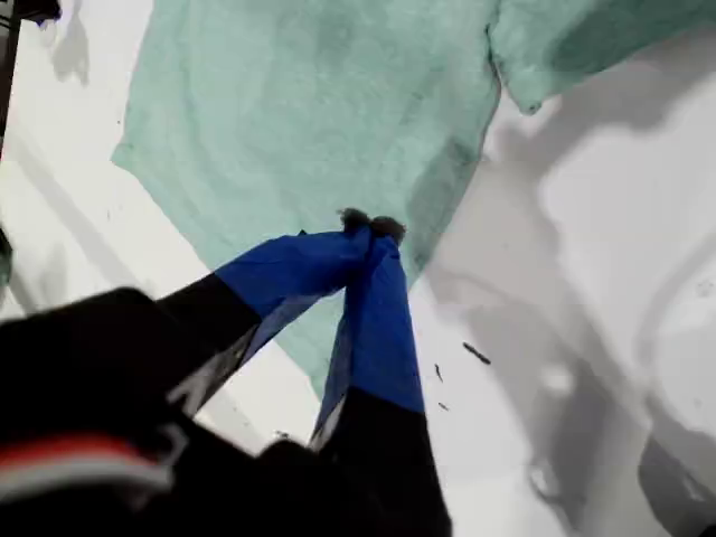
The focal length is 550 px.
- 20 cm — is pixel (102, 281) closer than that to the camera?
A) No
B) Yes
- A
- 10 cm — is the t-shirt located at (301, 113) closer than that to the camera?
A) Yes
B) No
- B
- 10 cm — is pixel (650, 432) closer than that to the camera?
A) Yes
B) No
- B
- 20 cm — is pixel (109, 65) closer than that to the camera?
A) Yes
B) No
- B
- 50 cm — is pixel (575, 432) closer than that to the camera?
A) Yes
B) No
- A
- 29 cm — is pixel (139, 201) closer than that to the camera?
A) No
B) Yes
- A
